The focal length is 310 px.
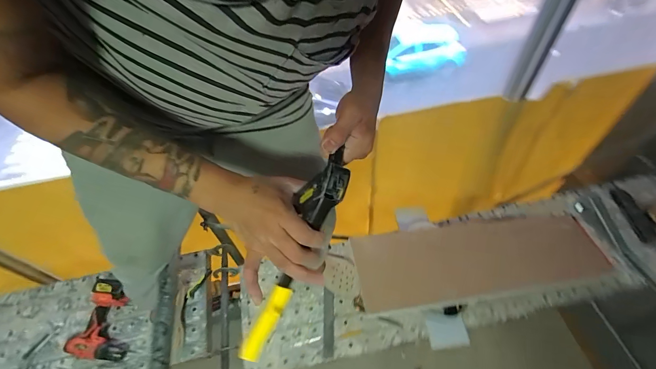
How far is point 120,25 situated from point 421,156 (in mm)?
1394

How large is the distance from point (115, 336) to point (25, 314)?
14.59 inches

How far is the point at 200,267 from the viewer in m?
1.169

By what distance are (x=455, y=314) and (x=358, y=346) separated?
1.033ft

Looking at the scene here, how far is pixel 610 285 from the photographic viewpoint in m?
1.014

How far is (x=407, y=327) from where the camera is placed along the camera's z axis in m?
1.003

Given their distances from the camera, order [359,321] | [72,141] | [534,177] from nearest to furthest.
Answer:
[72,141], [359,321], [534,177]

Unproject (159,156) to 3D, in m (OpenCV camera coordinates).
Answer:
(-0.187, -0.031, 0.347)

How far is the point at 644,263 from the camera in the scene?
106.3 cm

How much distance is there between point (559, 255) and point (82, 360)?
1613 millimetres

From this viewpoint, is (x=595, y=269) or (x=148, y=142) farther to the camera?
(x=595, y=269)

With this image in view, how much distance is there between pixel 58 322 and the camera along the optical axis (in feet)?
3.511

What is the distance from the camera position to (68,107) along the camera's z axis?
301 mm

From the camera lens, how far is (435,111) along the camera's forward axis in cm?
147.7

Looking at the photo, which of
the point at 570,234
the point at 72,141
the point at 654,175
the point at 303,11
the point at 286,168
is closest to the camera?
the point at 303,11

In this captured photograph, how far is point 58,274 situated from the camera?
149.5 cm

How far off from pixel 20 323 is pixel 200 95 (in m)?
1.272

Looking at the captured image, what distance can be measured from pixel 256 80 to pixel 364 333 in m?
0.890

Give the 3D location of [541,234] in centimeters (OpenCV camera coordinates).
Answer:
(77.9, 18.4, 114.3)

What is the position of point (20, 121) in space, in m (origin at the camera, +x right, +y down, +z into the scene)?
(-0.294, -0.060, 0.299)

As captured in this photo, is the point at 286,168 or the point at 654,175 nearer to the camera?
the point at 286,168

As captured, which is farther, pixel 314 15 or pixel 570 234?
pixel 570 234

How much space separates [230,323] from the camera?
1067 millimetres
